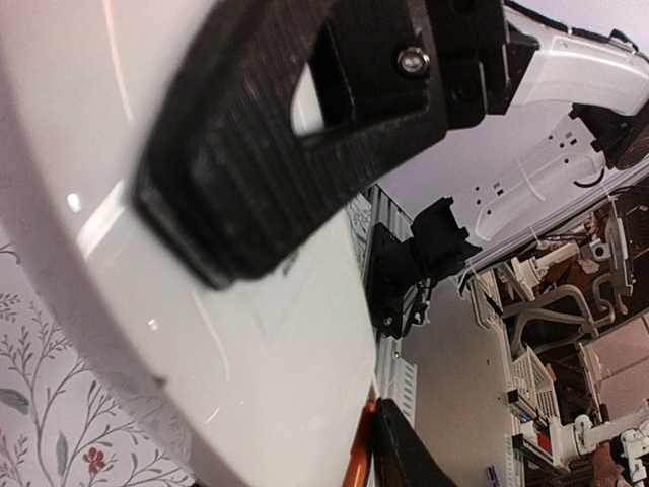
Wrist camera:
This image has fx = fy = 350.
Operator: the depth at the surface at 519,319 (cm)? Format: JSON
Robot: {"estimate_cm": 153.9}
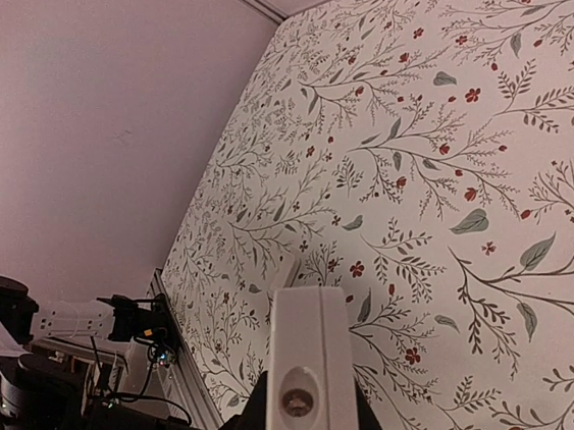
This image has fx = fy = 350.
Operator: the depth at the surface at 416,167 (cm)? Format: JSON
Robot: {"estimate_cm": 31.0}
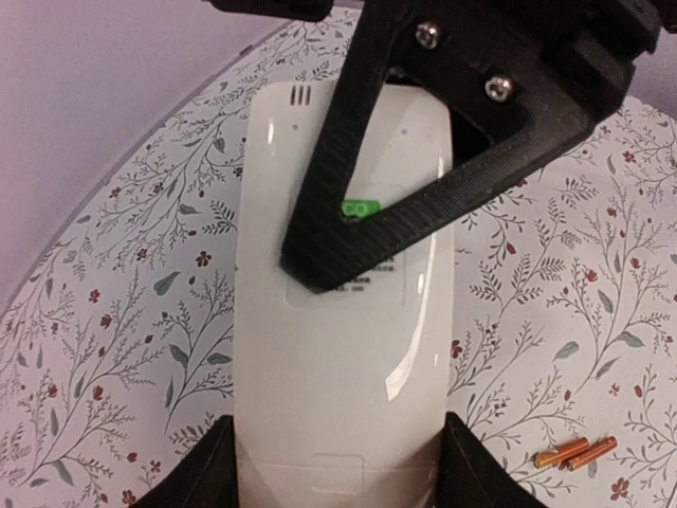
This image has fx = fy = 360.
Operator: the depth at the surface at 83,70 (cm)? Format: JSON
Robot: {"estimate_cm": 34.9}
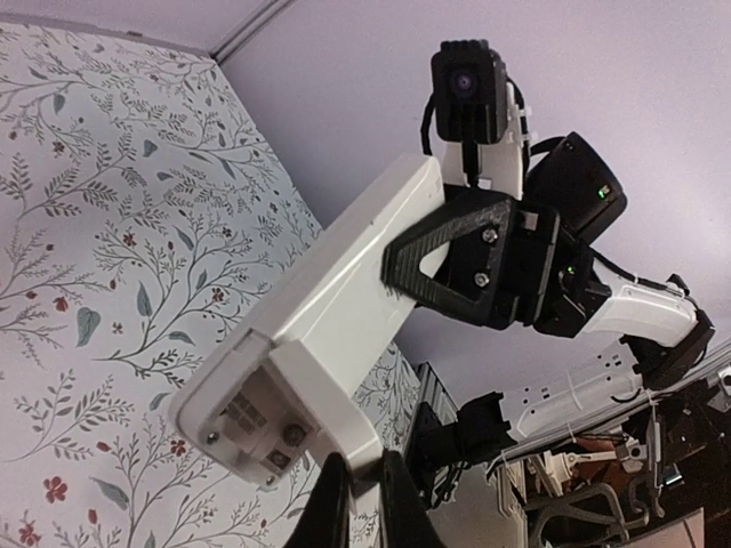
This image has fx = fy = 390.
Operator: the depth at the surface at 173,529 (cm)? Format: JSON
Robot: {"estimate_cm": 21.0}
